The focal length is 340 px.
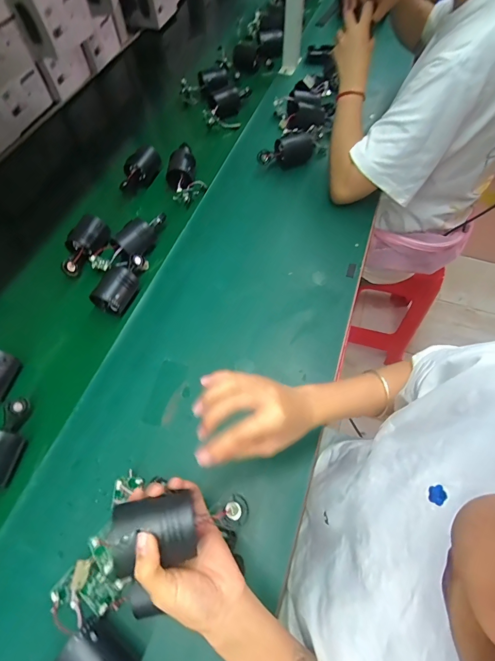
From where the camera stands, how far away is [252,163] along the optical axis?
2.452ft

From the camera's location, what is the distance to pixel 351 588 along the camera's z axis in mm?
272

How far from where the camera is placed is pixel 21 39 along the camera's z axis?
2.551 ft

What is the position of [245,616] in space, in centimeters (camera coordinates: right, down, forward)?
(-0.1, 24.2, 28.5)

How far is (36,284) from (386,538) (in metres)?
1.03

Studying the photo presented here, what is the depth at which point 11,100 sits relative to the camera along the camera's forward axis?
827mm

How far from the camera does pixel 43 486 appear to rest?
0.43m

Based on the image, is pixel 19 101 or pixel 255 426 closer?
pixel 255 426

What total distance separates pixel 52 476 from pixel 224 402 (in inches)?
11.70

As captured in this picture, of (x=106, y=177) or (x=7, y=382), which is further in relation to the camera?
(x=106, y=177)

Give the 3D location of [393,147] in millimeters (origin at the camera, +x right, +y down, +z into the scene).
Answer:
(254, -318, 582)

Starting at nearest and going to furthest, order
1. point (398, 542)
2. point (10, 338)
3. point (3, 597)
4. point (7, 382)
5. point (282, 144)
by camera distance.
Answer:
point (398, 542) < point (3, 597) < point (7, 382) < point (282, 144) < point (10, 338)

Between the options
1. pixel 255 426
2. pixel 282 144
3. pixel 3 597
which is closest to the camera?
pixel 255 426

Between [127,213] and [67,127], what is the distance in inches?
17.25

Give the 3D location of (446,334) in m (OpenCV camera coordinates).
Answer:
(0.875, 0.016, 1.474)

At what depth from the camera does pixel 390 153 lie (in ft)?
1.93

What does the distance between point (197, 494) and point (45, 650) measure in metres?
0.27

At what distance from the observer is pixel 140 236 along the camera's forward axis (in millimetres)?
614

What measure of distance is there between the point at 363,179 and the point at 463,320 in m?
1.14

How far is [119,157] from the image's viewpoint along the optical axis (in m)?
1.01

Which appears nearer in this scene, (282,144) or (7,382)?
(7,382)

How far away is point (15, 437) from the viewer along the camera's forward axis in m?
0.44

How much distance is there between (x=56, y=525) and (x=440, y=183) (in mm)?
878
